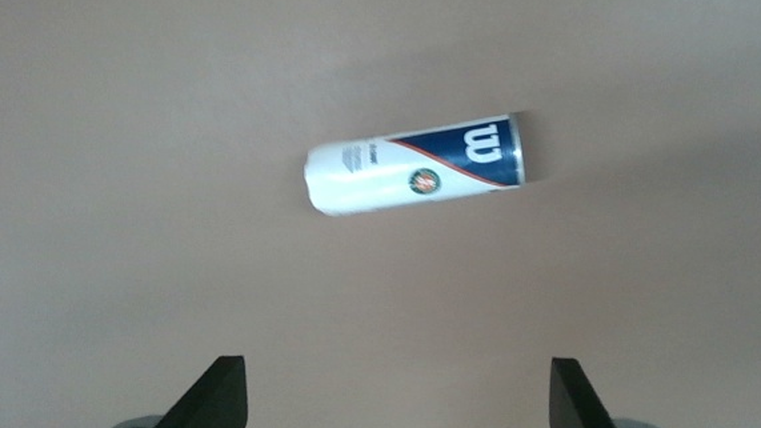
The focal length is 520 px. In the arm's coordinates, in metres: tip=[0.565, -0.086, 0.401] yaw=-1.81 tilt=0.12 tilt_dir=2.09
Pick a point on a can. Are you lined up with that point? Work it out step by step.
Can: pixel (463, 159)
Going straight down, the gripper lands at: (452, 194)
Gap right in the image: about 0.011 m
Gap up in the image: about 0.035 m
Image right, in the arm's axes = (cos(yaw), sin(yaw)) = (cos(-1.81), sin(-1.81)) = (-0.237, -0.972)
Image up, in the arm's axes = (-sin(yaw), cos(yaw)) = (0.972, -0.237)
Move = gap right * image right + gap up * image up = 0.011 * (-0.237, -0.972) + 0.035 * (0.972, -0.237) = (0.031, -0.019) m
Target = tip + move = (0.565, -0.086) + (0.031, -0.019) = (0.596, -0.105) m
Length of the move = sqrt(0.031^2 + (-0.019)^2) = 0.036 m
Lined up (within 0.02 m)? 0.036 >= 0.02, so no
